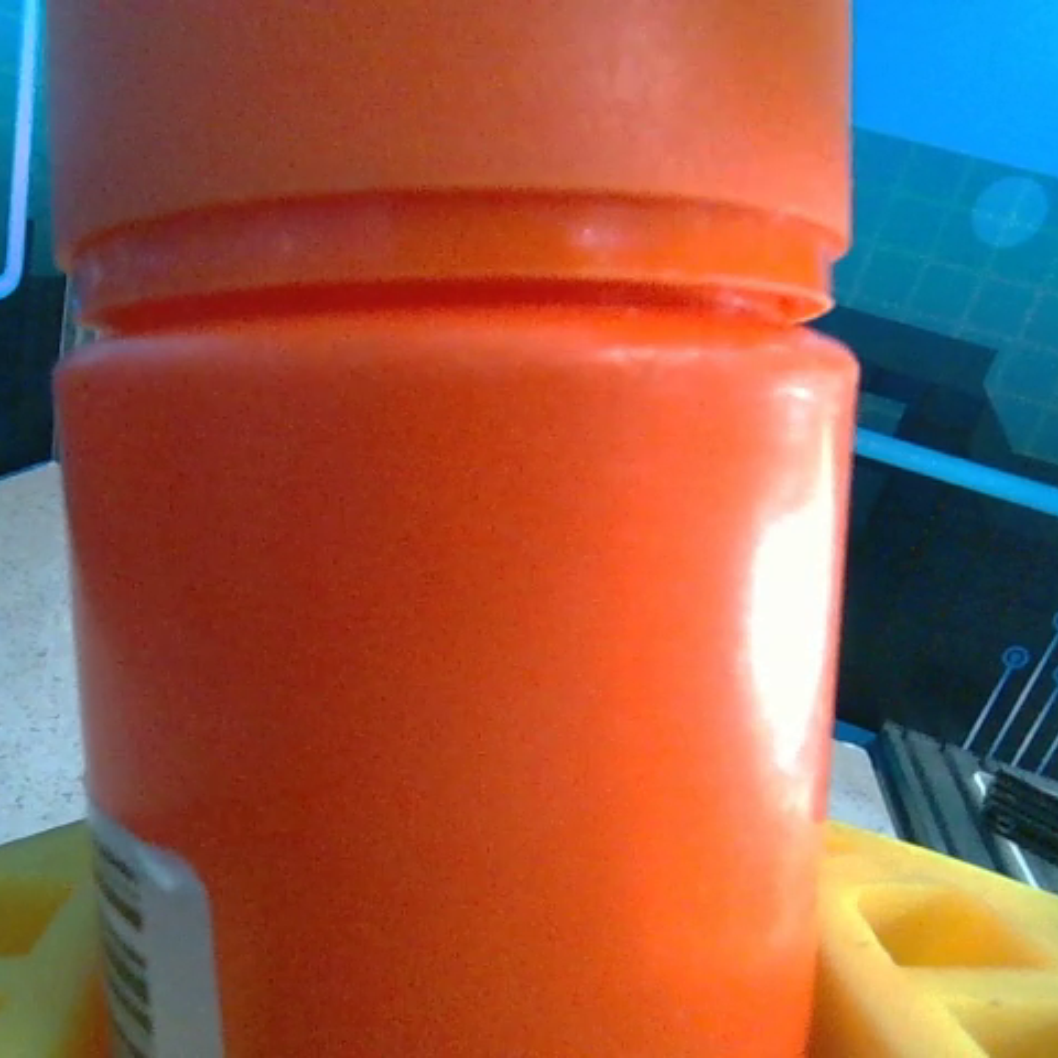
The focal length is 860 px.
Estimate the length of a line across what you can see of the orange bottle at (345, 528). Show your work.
Actual span ≈ 4.9 cm
Endpoints: (71, 528), (843, 528)
Span in pixels = 843 − 71 = 772 px
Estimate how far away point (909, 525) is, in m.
0.629
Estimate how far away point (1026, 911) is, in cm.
6.4
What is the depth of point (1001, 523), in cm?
61.1
